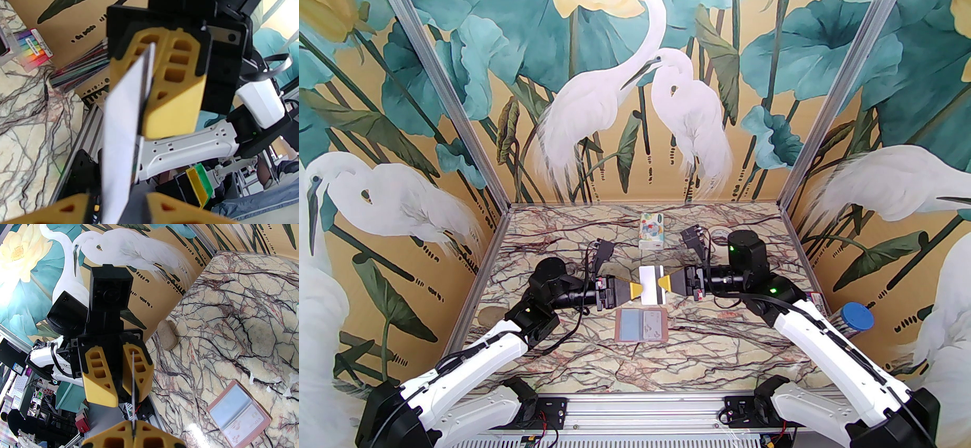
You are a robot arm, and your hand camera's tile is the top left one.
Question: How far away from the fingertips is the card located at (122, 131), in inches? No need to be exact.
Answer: 1

